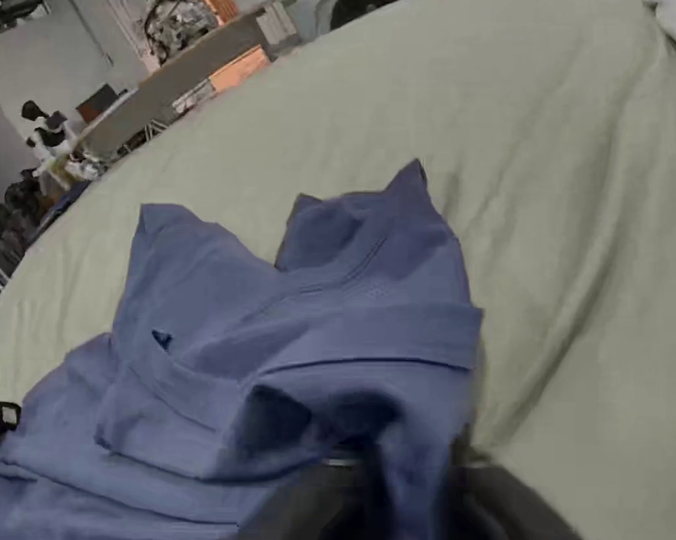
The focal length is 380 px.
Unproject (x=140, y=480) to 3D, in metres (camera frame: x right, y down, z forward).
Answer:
(-0.083, 0.082, 0.124)

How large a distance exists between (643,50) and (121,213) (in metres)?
0.655

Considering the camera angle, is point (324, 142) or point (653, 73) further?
point (324, 142)

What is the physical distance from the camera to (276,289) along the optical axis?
0.505 feet

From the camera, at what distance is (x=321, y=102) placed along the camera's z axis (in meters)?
0.382

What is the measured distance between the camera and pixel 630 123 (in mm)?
146

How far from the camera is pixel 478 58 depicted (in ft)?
0.930

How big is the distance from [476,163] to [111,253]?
1.398 feet

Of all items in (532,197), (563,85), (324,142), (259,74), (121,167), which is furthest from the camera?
(121,167)

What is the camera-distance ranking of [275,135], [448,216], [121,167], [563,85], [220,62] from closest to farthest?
[448,216] → [563,85] → [275,135] → [121,167] → [220,62]

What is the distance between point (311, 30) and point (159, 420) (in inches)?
59.63

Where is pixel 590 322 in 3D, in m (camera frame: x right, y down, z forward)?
(0.084, 0.018, 0.106)

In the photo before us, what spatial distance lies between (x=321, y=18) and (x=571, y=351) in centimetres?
152.4

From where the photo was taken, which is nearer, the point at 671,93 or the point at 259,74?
the point at 671,93

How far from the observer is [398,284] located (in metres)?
0.126

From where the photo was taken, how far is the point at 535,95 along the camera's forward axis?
0.203 m

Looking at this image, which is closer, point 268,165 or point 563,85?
point 563,85

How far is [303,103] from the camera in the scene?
1.363ft

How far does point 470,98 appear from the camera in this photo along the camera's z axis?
0.239m

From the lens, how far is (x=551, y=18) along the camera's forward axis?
0.288 meters

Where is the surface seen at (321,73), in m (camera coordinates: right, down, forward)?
(-0.031, -0.275, 0.484)

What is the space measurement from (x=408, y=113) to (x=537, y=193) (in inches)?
5.85

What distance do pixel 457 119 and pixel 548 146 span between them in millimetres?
77
